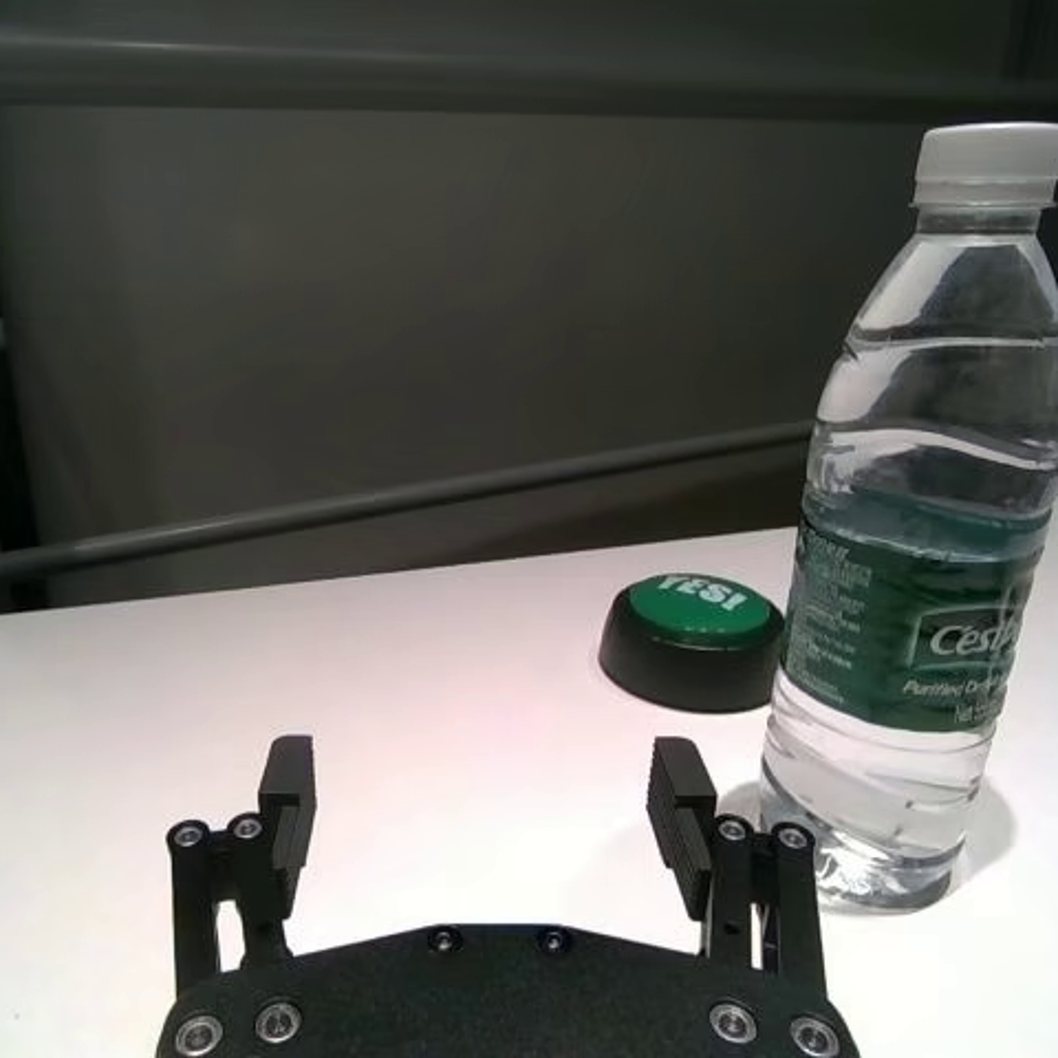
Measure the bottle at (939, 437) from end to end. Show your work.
Real size: about 22.6 cm
Edge pixels: (866, 911), (987, 127)
Size in the image = sqrt((987 - 866)^2 + (911 - 127)^2) = 793 px
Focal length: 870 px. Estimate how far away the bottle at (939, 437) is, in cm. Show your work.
Depth = focal length * real size / size in the image = 870 * 22.6 / 793 = 24.8 cm
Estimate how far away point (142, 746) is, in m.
0.369
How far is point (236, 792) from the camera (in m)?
0.339
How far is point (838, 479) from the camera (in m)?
0.238
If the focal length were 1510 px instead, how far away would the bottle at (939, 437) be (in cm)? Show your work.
Depth = focal length * real size / size in the image = 1510 * 22.6 / 793 = 43.0 cm
